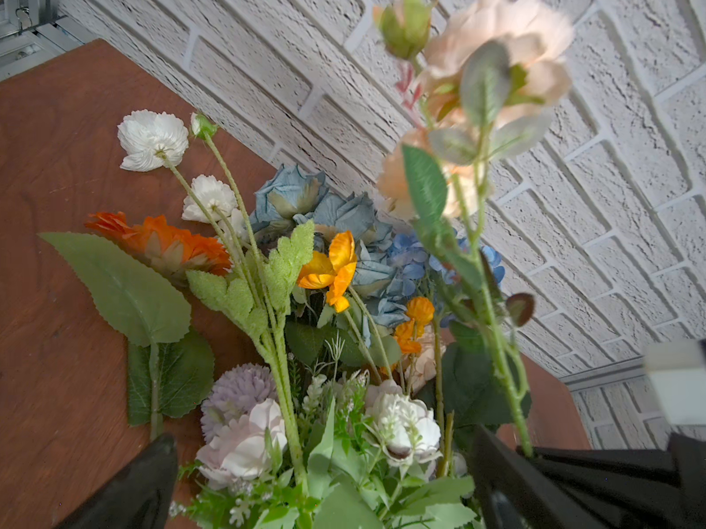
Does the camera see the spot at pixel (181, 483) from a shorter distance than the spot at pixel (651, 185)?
yes
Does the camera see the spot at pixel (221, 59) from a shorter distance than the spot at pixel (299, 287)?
no
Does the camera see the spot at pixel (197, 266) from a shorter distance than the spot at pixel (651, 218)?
yes
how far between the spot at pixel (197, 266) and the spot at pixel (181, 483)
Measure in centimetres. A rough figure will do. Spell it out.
fourteen centimetres
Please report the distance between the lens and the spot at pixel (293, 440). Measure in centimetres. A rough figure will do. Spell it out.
eighteen centimetres
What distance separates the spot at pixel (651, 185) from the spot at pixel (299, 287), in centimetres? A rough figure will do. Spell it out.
fifty-two centimetres
